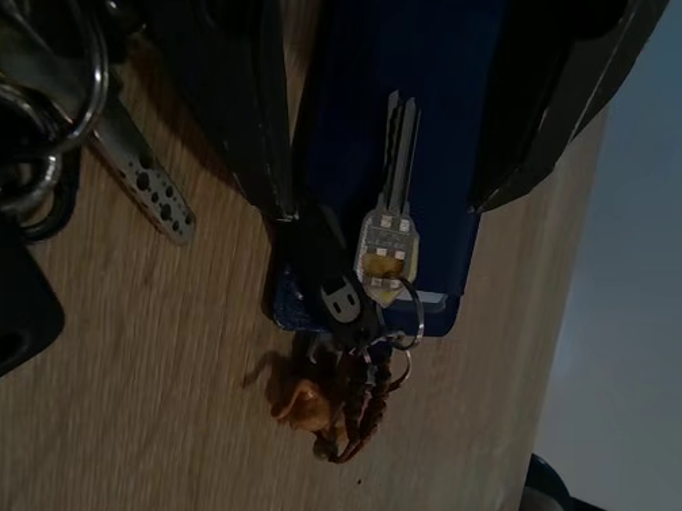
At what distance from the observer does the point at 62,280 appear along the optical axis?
8.4 centimetres

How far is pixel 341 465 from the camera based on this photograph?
0.167 metres

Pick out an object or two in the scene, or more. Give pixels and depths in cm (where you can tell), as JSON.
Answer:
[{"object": "blue wallet", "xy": [448, 108]}, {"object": "brown charm", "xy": [317, 414], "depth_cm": 13.7}]

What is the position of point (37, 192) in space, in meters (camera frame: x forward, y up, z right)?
(0.069, 0.008, -0.038)

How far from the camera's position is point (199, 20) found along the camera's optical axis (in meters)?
0.065

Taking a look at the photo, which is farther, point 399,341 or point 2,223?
point 399,341

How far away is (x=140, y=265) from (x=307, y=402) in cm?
6.0

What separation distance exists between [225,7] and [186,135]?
3.7 cm

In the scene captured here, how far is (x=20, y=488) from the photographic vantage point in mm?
85

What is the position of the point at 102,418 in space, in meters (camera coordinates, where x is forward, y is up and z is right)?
(0.095, -0.029, -0.042)

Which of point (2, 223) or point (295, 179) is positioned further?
point (295, 179)

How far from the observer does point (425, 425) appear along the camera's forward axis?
219mm

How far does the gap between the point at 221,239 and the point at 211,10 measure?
5.4cm

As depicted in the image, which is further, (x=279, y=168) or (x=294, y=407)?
(x=294, y=407)

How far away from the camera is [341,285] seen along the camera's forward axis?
5.05 inches

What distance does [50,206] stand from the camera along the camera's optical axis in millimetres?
76

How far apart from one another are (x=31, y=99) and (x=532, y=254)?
28.2cm

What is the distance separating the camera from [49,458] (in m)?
0.088
